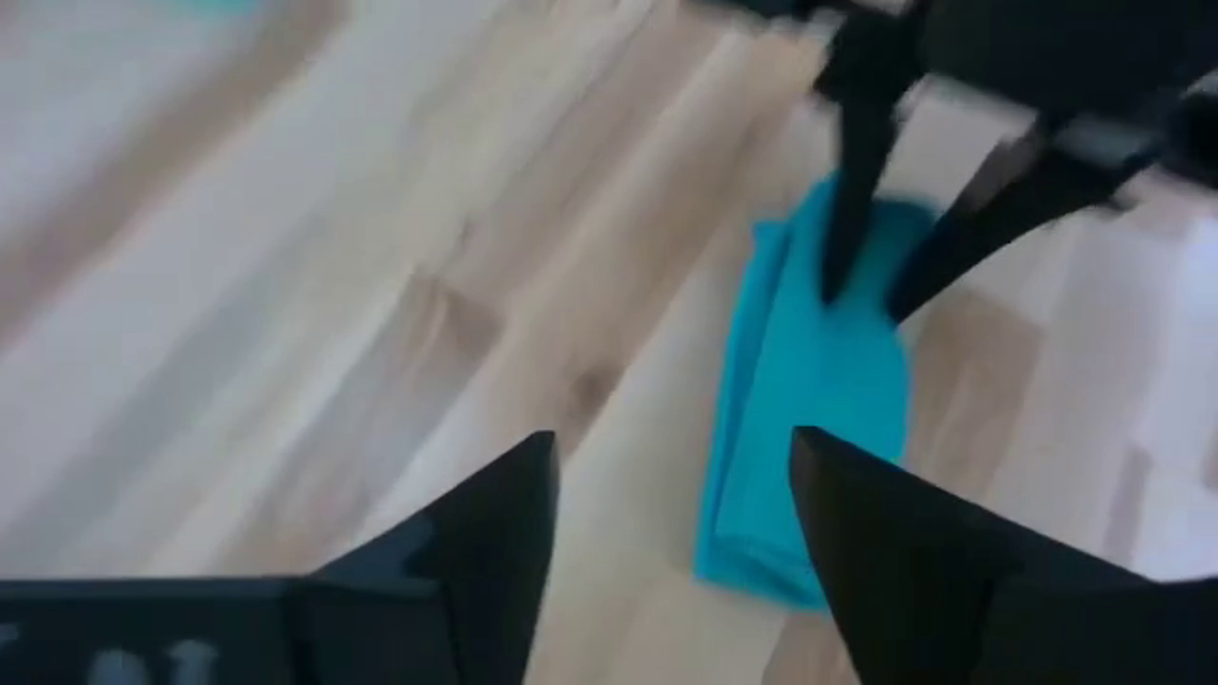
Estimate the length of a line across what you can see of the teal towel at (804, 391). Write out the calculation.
True size ≈ 6.1 cm
Edge pixels: (721, 378), (907, 409)
Size in the image = √((907 - 721)² + (409 - 378)²) = 189 px
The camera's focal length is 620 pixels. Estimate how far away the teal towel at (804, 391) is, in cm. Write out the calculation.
Depth = focal length · true size / size in the image = 620 · 6.1 / 189 = 20.0 cm
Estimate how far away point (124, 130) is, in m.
0.219
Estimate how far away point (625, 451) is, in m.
0.208
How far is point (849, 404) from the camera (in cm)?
19.7
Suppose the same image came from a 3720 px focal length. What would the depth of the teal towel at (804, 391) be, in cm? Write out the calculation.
Depth = focal length · true size / size in the image = 3720 · 6.1 / 189 = 120.1 cm
